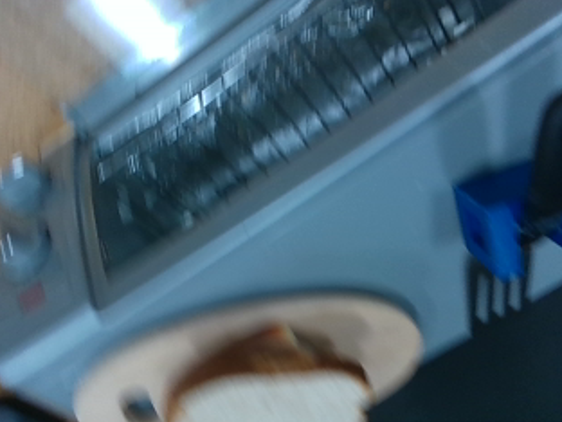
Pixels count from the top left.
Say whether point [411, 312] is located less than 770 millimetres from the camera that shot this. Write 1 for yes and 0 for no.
1
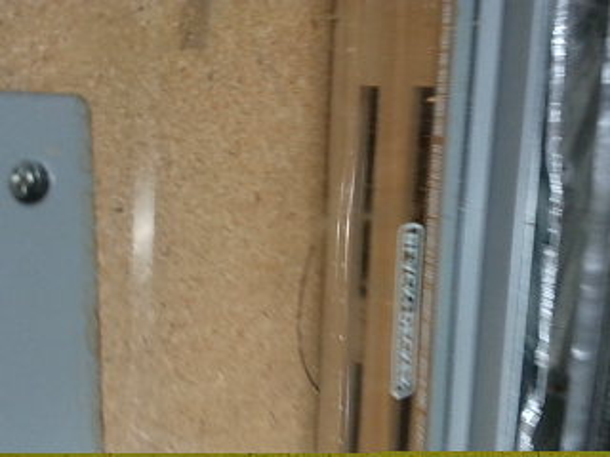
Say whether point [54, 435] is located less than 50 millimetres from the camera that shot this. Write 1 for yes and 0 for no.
0
